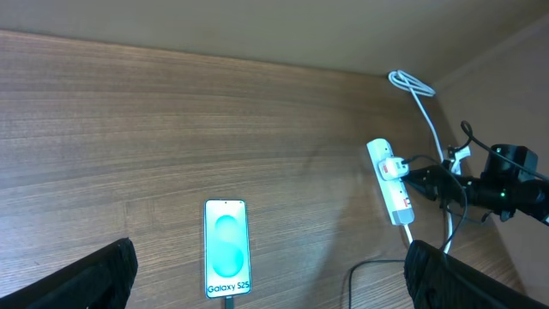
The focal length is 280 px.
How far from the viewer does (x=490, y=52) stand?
794 millimetres

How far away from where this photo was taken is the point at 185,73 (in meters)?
0.524

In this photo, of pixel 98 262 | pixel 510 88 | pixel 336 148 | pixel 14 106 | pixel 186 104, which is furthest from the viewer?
pixel 510 88

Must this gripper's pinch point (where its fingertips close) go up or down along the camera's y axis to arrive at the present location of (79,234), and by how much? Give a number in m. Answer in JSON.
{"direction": "down", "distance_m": 0.071}

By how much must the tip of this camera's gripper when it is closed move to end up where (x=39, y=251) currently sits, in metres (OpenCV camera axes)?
(-0.289, 0.085, 0.242)

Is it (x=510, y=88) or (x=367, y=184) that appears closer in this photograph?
(x=367, y=184)

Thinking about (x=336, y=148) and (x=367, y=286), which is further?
(x=336, y=148)

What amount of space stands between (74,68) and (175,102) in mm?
159

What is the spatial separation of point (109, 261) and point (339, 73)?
732 millimetres

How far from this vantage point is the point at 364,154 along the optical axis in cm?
66.3

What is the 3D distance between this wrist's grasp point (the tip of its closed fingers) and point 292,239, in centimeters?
42.0

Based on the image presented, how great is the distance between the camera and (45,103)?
400mm

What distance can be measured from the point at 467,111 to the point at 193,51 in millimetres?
818

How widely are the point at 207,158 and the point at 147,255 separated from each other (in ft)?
0.574

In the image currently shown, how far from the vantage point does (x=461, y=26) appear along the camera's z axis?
2.200ft

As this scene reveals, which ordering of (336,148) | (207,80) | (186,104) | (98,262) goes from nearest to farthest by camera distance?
(98,262), (186,104), (207,80), (336,148)

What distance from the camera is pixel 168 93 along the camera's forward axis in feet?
1.619

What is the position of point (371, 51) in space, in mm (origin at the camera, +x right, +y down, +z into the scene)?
(239, -258, 687)

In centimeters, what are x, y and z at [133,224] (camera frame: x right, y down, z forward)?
(-20.2, 9.9, 39.4)

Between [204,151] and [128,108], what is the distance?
0.140 meters

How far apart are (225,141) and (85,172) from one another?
0.219 metres

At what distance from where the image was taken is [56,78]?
418 mm

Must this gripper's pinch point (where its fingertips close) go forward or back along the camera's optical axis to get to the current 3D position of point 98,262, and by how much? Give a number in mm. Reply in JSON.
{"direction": "back", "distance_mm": 21}

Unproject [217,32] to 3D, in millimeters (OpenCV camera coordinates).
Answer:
(-107, -228, 515)

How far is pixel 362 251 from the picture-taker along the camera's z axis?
0.558 meters

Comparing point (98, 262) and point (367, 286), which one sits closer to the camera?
point (98, 262)

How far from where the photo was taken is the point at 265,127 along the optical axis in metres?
0.561
